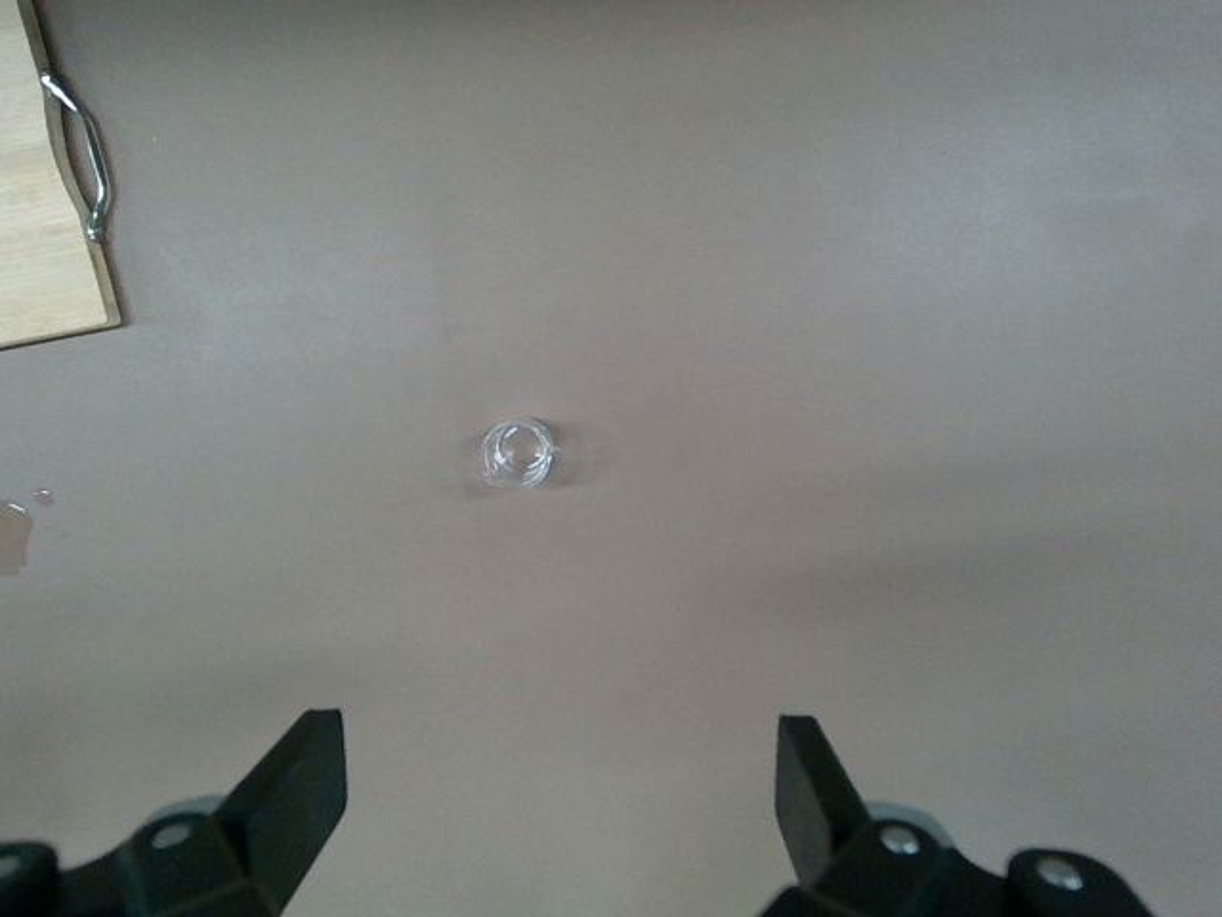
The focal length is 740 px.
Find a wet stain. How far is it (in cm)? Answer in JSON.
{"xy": [14, 520], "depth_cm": 57.3}
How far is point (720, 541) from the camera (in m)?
0.581
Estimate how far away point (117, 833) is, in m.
0.615
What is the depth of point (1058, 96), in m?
0.533
